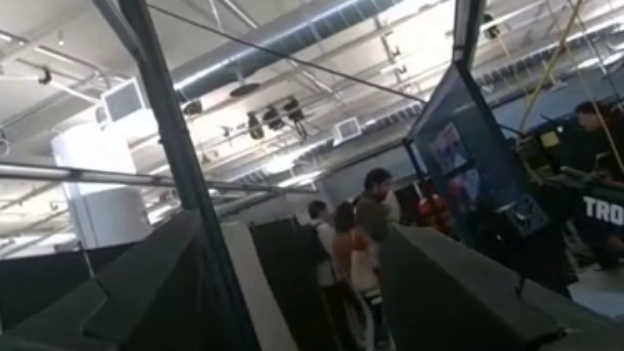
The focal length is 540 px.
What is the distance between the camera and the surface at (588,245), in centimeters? 158.3 cm
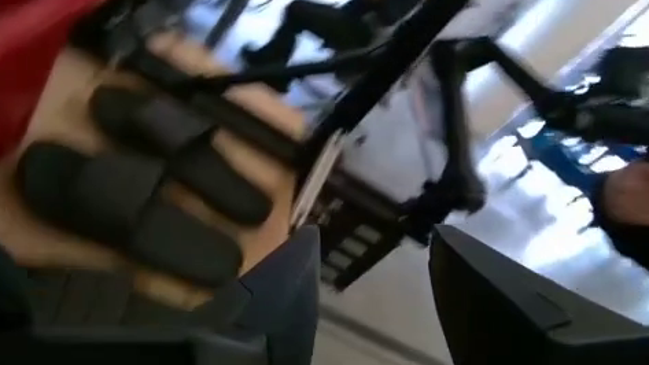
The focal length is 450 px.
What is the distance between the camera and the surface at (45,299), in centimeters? 35.0 cm
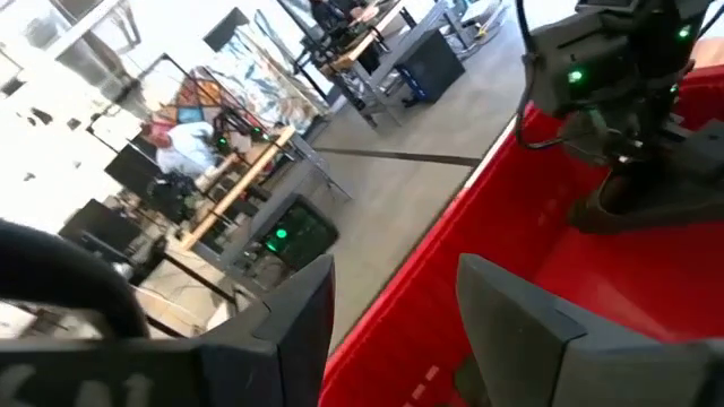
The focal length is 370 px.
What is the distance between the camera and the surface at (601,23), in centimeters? 30.2 cm
